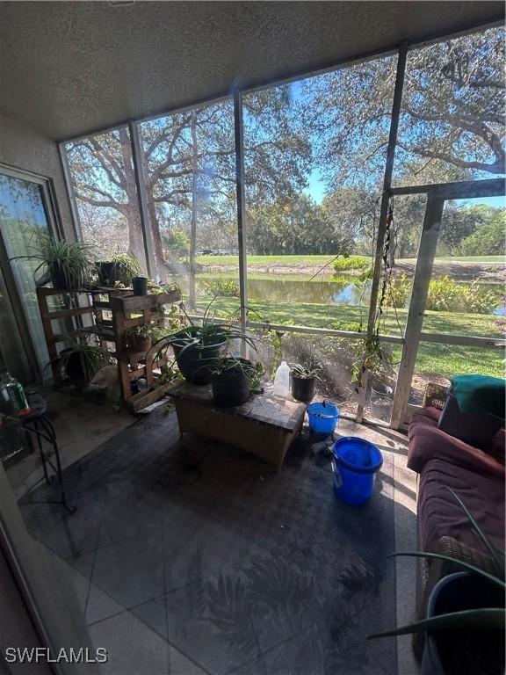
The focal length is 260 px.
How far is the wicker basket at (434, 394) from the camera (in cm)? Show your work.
Edge pixels: (438, 383), (433, 407)
Real size ≈ 15.5 cm
Size in the image = √((438 − 433)² + (407 − 383)²) = 25 px
Distance from the camera = focal length × real size / size in the image = 260 × 15.5 / 25 = 161.2 cm
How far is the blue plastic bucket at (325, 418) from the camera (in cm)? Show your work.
Edge pixels: (325, 401), (325, 435)
Real size ≈ 24.4 cm
Size in the image = 435 − 401 = 34 px
Distance from the camera = focal length × real size / size in the image = 260 × 24.4 / 34 = 186.6 cm
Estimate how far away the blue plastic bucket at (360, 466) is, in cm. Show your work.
Edge pixels: (357, 436), (357, 506)
Real size ≈ 37.2 cm
Size in the image = 506 − 436 = 70 px
Distance from the camera = focal length × real size / size in the image = 260 × 37.2 / 70 = 138.2 cm
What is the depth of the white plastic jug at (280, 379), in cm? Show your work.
Edge pixels: (283, 360), (283, 398)
Real size ≈ 27.3 cm
Size in the image = 398 − 360 = 38 px
Distance from the camera = focal length × real size / size in the image = 260 × 27.3 / 38 = 186.8 cm
